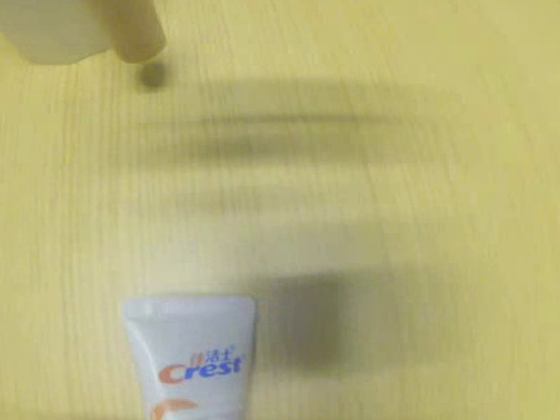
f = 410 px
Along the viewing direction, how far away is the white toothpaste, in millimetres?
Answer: 105
